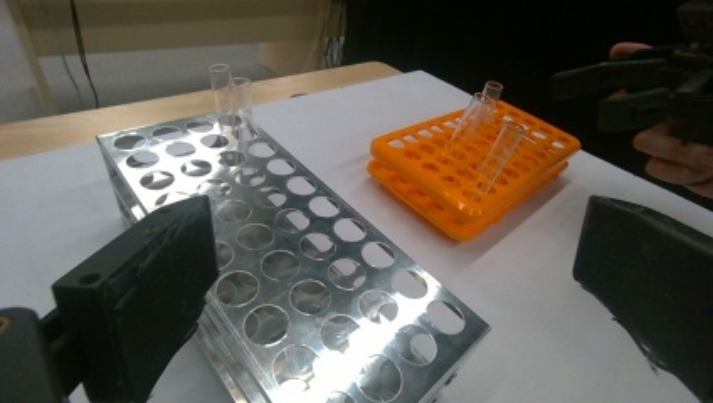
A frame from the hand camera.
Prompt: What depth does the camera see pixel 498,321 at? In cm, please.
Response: 27.0 centimeters

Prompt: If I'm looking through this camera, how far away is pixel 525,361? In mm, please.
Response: 248 millimeters

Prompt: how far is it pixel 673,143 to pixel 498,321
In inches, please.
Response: 8.2 inches

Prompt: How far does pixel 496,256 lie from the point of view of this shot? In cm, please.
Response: 32.5 centimeters

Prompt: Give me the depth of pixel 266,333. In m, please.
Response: 0.152 meters

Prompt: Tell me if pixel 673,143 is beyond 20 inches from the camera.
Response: No

